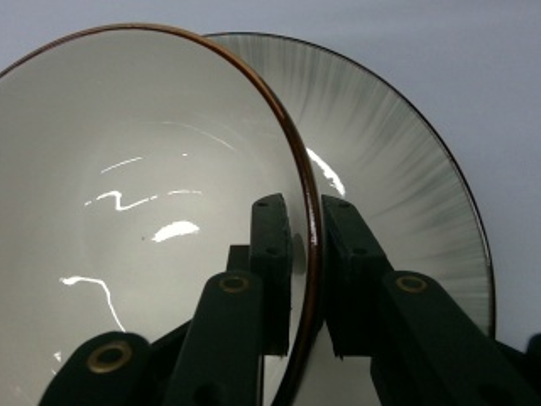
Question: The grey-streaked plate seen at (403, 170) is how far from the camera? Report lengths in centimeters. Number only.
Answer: 12.1

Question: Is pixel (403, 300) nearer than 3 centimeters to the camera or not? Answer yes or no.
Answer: no

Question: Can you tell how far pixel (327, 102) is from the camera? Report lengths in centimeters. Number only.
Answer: 13.4

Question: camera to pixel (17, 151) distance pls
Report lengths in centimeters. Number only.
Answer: 9.9

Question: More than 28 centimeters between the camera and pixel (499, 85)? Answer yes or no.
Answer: no

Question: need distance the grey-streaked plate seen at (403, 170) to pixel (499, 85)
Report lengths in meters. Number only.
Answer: 0.053

